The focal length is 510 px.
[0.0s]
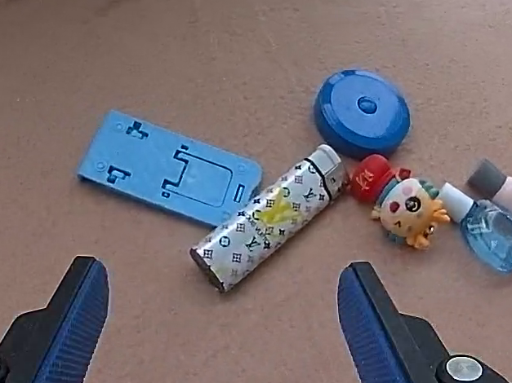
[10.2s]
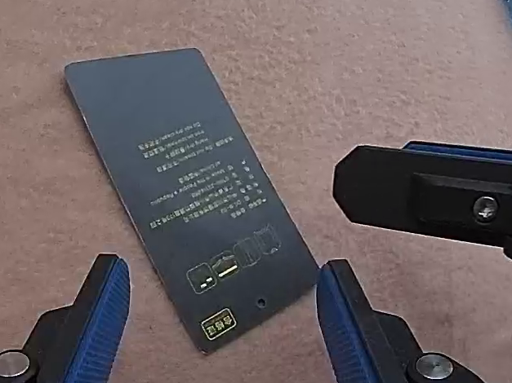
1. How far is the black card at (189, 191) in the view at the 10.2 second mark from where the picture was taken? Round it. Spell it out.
sixteen centimetres
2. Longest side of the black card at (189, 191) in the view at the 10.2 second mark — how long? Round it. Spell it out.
ten centimetres
